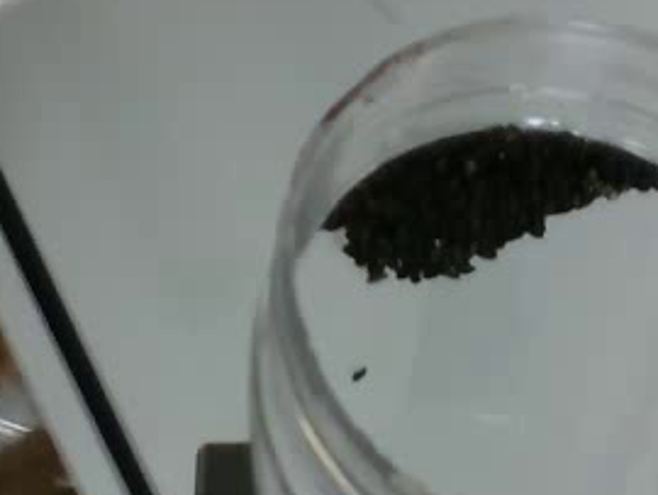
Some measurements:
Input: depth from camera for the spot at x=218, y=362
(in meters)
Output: 1.140
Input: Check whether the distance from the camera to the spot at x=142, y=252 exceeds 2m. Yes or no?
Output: no
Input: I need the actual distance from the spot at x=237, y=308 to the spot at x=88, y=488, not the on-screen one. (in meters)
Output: 0.189
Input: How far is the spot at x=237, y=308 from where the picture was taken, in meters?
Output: 1.133
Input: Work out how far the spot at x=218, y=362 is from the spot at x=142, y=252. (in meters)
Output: 0.104
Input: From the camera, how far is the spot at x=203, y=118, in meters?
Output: 1.115
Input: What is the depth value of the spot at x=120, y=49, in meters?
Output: 1.113
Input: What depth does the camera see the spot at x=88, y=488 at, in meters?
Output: 1.153
